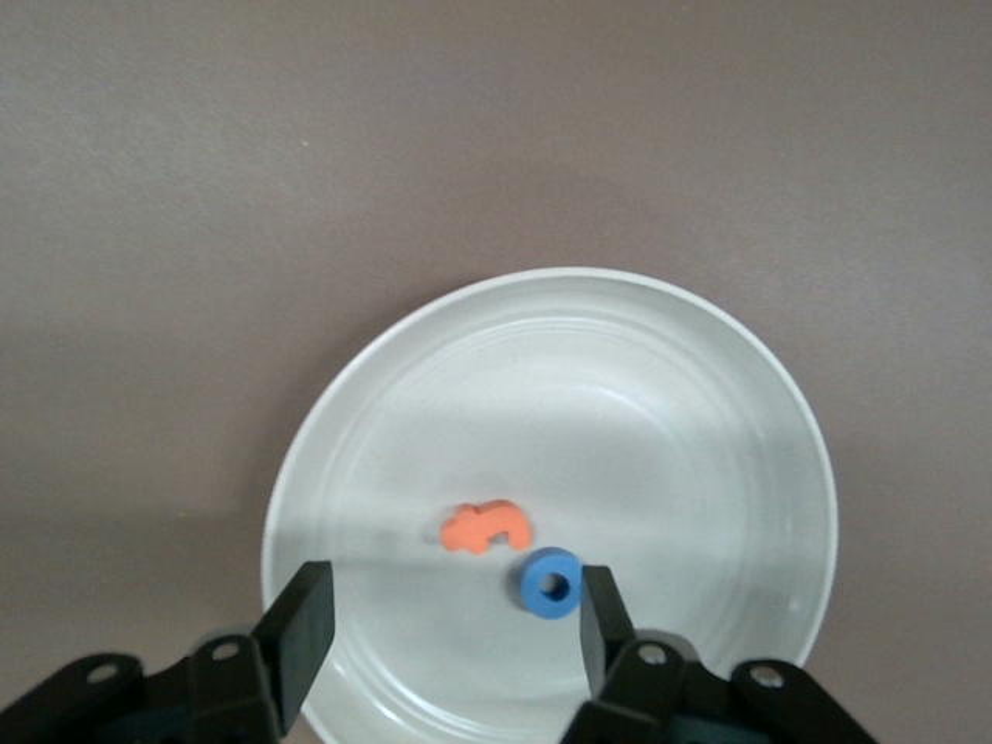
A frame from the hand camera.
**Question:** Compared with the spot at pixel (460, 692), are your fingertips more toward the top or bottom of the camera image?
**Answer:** The fingertips are nearer the top of the camera image than the spot at pixel (460, 692).

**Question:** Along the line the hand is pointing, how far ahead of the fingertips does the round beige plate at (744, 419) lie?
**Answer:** Roughly 6 cm.

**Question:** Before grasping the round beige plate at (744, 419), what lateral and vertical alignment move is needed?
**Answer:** Needs 10 cm right and 4 cm up to point at the round beige plate at (744, 419).

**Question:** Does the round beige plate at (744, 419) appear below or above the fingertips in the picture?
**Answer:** In the picture, the round beige plate at (744, 419) is above the fingertips.

